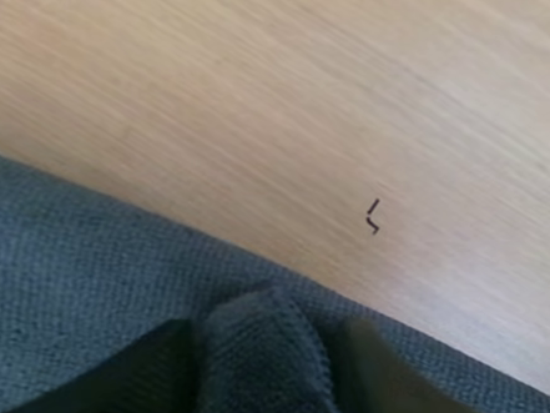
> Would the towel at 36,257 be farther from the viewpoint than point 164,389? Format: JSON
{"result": true}
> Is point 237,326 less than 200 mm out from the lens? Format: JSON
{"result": true}
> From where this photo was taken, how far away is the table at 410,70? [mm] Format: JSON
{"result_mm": 139}
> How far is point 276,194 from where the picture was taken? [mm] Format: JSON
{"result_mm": 138}
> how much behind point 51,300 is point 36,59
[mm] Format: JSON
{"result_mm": 24}
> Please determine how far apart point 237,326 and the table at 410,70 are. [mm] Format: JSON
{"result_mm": 87}
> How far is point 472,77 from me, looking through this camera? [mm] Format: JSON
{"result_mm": 137}
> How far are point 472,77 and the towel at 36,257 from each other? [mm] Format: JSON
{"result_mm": 126}
